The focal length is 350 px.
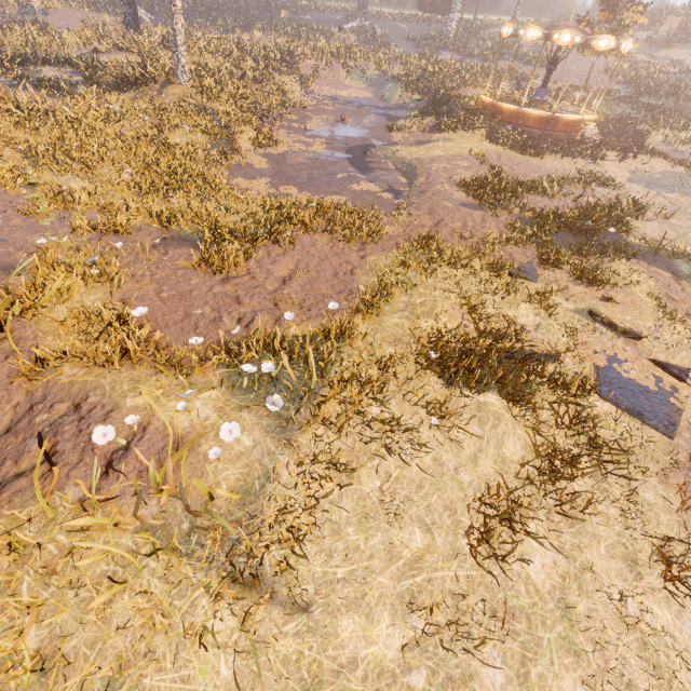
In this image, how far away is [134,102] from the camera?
18.2 m

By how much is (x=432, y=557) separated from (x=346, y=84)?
125 feet

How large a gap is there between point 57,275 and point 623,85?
164 feet

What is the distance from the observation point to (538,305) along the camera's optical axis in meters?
8.26

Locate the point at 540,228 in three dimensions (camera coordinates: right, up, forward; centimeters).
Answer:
(638, 384, 1131)

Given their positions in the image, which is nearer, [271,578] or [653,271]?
[271,578]

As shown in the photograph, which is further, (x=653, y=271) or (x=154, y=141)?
(x=154, y=141)

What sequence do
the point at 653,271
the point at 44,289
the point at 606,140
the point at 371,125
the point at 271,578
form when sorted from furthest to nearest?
the point at 606,140, the point at 371,125, the point at 653,271, the point at 44,289, the point at 271,578

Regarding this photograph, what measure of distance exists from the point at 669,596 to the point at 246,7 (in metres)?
76.4

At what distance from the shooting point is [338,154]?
56.4 ft

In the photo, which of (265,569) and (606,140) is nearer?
(265,569)

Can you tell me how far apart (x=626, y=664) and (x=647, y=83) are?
1957 inches

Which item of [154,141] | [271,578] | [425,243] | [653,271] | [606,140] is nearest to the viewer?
[271,578]

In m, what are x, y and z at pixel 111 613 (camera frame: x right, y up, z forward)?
(-2.32, -2.66, 3.43)

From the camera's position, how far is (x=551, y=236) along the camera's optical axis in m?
10.9

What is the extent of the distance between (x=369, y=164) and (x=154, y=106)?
10.9m

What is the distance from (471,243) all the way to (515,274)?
1.89m

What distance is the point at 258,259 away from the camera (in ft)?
27.9

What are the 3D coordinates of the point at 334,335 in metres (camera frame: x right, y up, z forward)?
(-0.20, 0.18, 6.14)

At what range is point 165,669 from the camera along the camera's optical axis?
330cm

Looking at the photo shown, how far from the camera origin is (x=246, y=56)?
91.8ft

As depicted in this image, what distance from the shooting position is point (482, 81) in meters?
31.0

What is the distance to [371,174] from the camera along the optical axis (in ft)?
51.1
